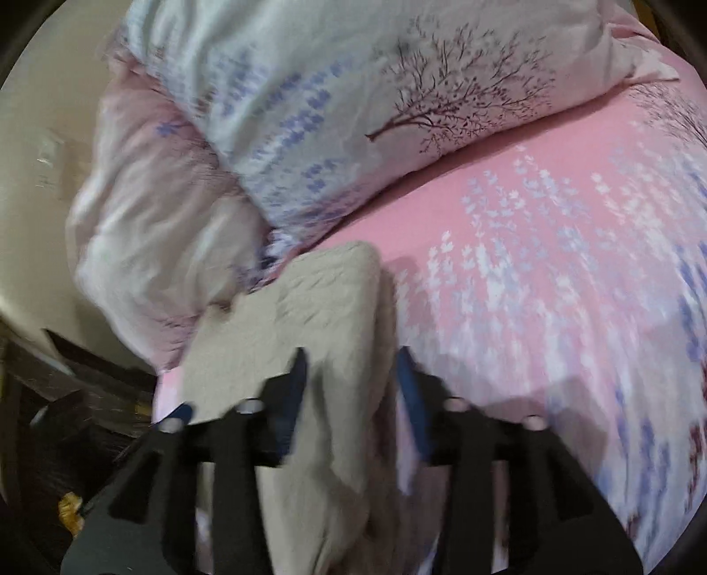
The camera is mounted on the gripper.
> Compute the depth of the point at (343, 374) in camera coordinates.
In camera coordinates, the point at (343, 374) has a depth of 0.118 m.
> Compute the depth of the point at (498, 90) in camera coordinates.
In camera coordinates, the point at (498, 90) has a depth of 0.115 m.
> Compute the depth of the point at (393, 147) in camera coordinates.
In camera coordinates, the point at (393, 147) has a depth of 0.165 m.
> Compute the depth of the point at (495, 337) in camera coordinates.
In camera coordinates, the point at (495, 337) has a depth of 0.117 m.
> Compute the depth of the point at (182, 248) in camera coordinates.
In camera coordinates, the point at (182, 248) has a depth of 0.266 m.
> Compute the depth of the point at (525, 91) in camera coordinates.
In camera coordinates, the point at (525, 91) has a depth of 0.110 m.
